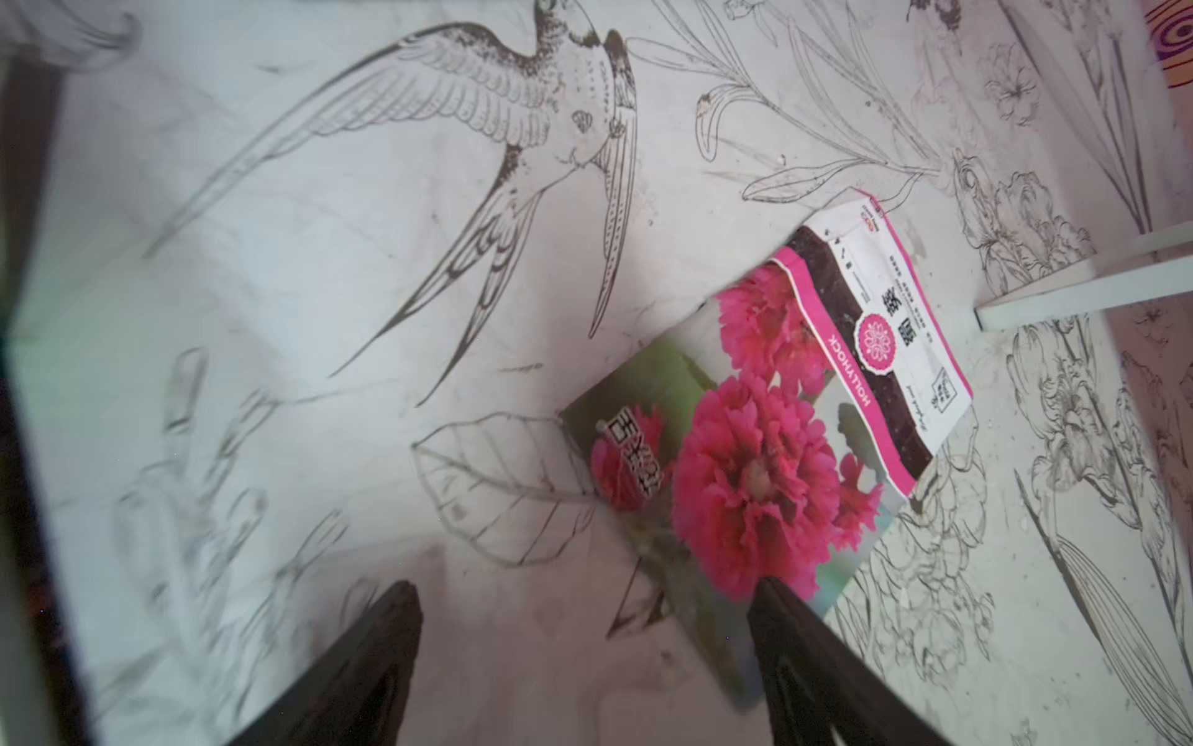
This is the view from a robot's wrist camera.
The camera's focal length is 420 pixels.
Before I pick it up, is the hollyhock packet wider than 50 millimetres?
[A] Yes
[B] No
A
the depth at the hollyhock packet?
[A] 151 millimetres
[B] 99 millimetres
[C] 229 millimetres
A
